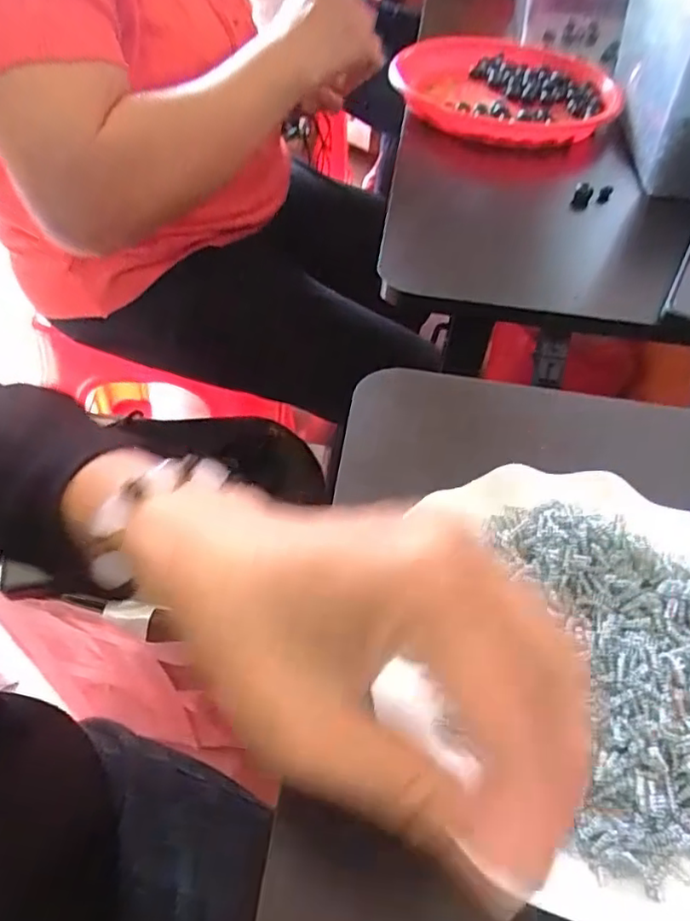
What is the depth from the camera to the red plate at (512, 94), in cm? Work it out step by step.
Edge pixels: (389, 68), (619, 114)
Physical span across the view ≈ 25.9 cm
Span in the image = √((619 - 389)² + (114 - 68)²) = 235 px
Focal length ≈ 620 px
Distance = focal length × physical span / span in the image = 620 × 25.9 / 235 = 68.3 cm
